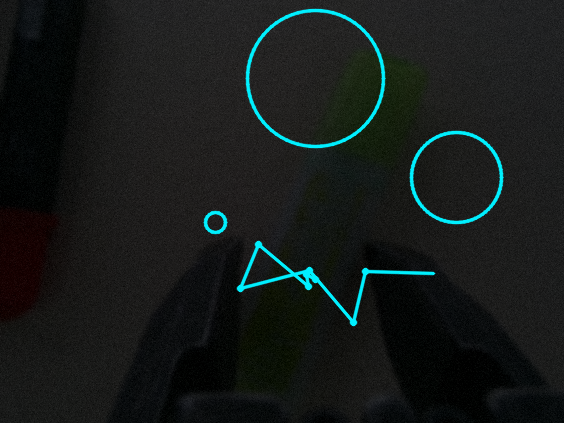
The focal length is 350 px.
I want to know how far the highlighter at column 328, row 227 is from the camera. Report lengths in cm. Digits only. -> 9.4
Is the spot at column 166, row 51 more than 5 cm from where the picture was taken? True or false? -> True.
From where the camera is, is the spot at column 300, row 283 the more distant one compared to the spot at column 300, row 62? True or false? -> False.
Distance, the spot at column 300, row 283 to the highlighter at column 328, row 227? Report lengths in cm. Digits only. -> 1.7
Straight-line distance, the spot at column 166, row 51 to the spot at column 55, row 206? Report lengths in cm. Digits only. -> 6.6
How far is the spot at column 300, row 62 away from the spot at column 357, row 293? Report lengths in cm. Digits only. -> 7.8
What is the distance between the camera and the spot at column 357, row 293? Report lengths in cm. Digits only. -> 10.5
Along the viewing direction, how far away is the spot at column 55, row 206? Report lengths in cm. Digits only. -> 11.7
